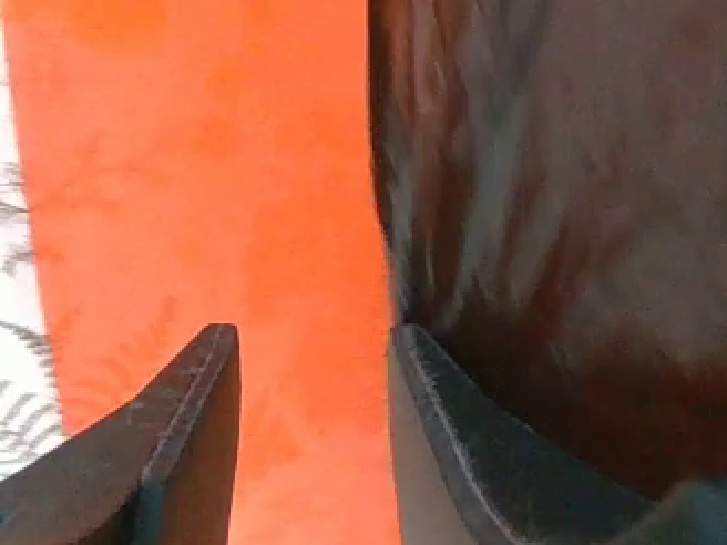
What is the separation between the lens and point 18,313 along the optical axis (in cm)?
32.3

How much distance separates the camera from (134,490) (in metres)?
0.082

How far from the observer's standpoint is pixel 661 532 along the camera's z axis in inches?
1.64

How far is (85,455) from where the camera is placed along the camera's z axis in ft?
0.304

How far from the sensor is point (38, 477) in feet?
0.284

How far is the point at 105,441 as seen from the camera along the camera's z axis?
0.096 metres

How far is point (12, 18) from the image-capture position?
0.302 m
